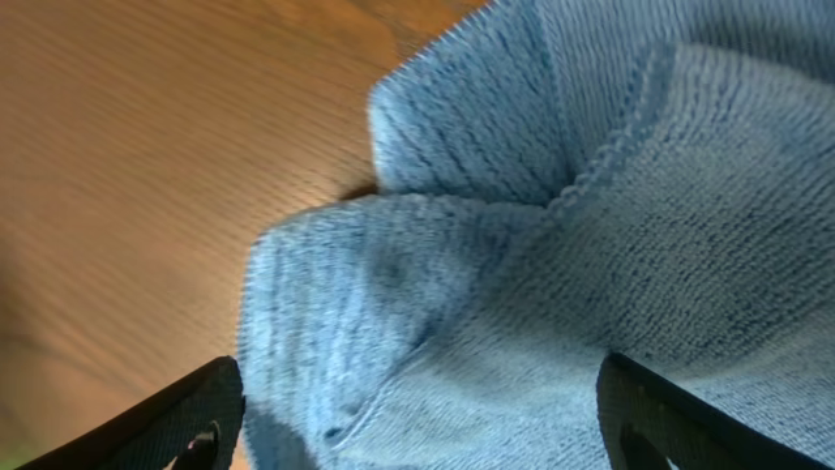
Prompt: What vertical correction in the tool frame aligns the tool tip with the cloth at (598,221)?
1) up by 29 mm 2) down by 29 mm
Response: 1

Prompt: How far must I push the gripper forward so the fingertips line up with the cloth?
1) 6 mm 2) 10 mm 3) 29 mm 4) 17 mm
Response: 3

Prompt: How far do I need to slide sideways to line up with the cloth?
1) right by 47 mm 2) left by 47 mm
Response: 1

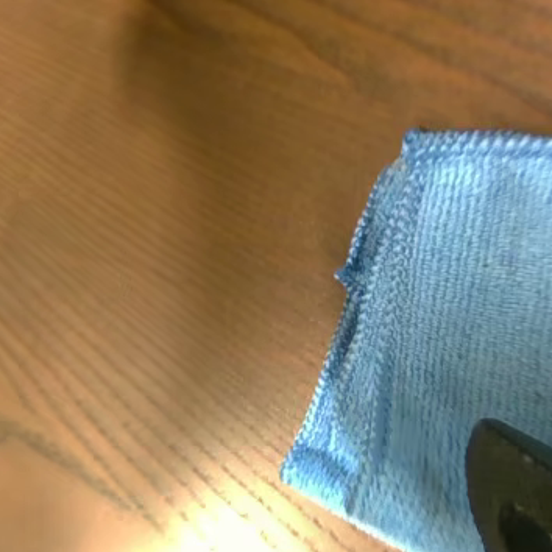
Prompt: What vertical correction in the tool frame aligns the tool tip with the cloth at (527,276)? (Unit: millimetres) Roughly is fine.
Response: Up by 11 mm

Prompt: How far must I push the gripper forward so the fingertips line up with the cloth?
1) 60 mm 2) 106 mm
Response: 1

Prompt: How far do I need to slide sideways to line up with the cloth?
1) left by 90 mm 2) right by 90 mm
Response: 2

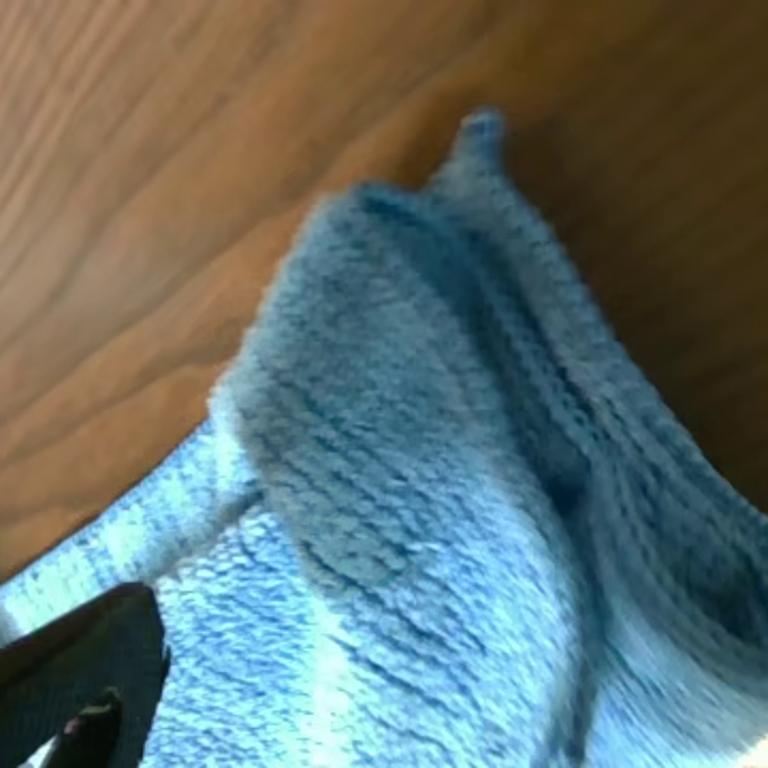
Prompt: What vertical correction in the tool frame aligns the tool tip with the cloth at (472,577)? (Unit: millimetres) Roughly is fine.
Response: Up by 3 mm

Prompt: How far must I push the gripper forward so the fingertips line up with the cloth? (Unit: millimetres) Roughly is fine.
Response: 8 mm

